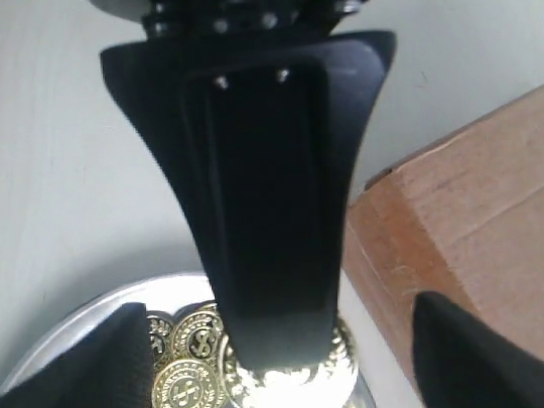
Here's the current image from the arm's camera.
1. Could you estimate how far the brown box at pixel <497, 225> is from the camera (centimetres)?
Approximately 20.6 cm
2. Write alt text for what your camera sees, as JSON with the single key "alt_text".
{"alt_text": "A black gripper above round patterned pieces in a shiny round dish, with a cardboard object to the right on a pale surface."}
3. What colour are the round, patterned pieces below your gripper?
They are gold-coloured with dark markings.
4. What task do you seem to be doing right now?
I seem to be reaching down to pick up or place one of the round pieces in the dish.
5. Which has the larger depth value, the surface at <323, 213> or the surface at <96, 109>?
The surface at <96, 109>
